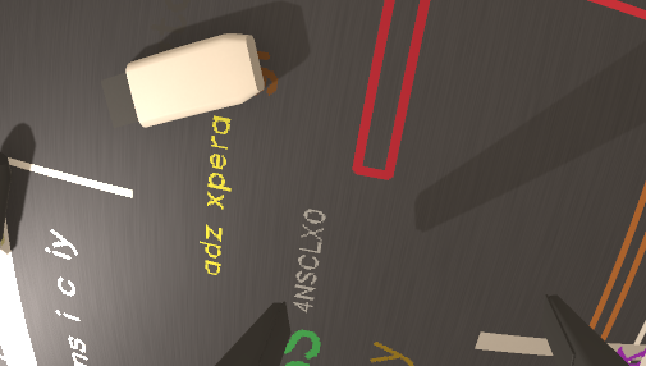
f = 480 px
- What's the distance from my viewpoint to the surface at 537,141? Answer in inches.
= 5.2
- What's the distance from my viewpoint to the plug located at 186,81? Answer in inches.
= 5.2
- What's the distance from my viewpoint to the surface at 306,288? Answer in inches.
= 6.3
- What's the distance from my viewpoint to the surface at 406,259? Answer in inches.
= 6.0
